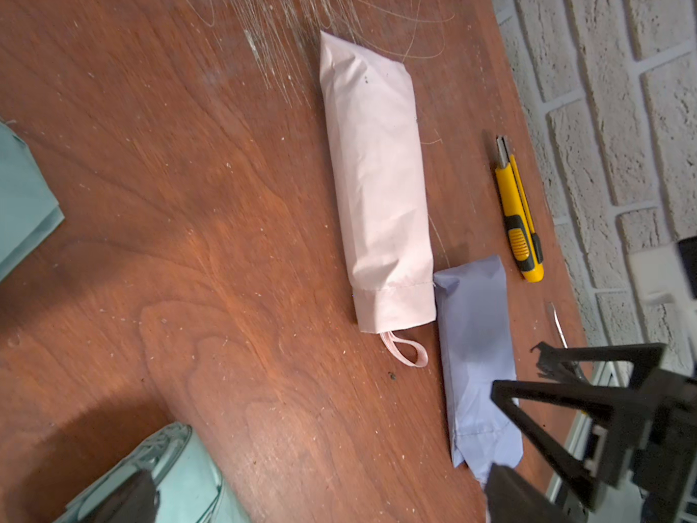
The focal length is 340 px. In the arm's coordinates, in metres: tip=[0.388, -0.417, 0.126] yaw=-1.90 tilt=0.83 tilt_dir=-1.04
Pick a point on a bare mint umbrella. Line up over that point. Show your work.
Bare mint umbrella: at (182, 499)
Spot straight below the gripper: (207, 410)
Error right in the picture ≈ -0.020 m
Error up in the picture ≈ -0.026 m
Picture right, in the arm's axes = (cos(yaw), sin(yaw)) = (cos(-1.90), sin(-1.90)) = (-0.323, -0.946)
Picture up, in the arm's axes = (-sin(yaw), cos(yaw)) = (0.946, -0.323)
Move = error right × picture right + error up × picture up = -0.020 × (-0.323, -0.946) + (-0.026) × (0.946, -0.323) = (-0.018, 0.027) m
New position = tip + move = (0.388, -0.417) + (-0.018, 0.027) = (0.370, -0.390) m
Length of the move = √((-0.018)² + 0.027²) = 0.032 m
Lined up to begin with (within 0.02 m)? 0.032 ≥ 0.02, so no
